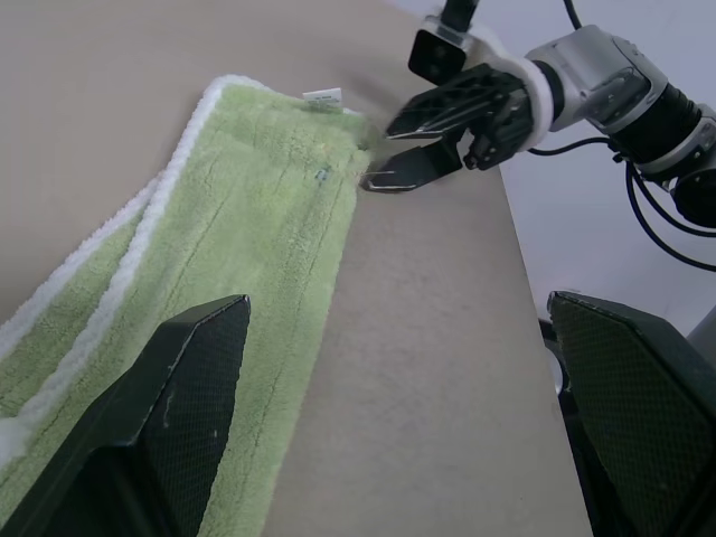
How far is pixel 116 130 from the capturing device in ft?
0.816

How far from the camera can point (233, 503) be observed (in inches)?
6.17

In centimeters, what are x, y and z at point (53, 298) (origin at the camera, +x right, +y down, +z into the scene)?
(-12.2, 1.1, 17.4)

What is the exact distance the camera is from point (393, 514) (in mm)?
179

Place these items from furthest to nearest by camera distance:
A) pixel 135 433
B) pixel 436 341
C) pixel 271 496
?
pixel 436 341, pixel 271 496, pixel 135 433

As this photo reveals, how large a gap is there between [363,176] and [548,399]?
0.183m

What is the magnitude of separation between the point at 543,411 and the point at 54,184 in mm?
279

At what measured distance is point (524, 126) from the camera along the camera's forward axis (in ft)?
0.953

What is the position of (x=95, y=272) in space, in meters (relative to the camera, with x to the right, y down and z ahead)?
(-0.113, 0.001, 0.189)

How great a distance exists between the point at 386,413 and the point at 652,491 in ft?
0.478

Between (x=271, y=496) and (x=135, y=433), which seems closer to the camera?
(x=135, y=433)

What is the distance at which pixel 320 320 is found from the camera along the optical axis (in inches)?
8.75

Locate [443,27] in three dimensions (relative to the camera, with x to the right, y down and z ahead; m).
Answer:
(0.060, -0.172, 0.310)

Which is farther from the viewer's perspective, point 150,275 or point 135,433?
point 150,275

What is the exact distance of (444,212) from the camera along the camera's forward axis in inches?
12.54

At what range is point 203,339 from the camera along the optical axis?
7.5 centimetres

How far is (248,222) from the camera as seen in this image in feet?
0.795

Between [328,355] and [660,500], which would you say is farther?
[328,355]

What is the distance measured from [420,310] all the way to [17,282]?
7.46 inches

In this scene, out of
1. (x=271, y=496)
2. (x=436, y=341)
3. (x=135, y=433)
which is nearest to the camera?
(x=135, y=433)

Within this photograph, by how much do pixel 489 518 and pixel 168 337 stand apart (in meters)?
0.180

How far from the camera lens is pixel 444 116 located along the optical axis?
253 mm

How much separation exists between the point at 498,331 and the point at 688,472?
0.210 m
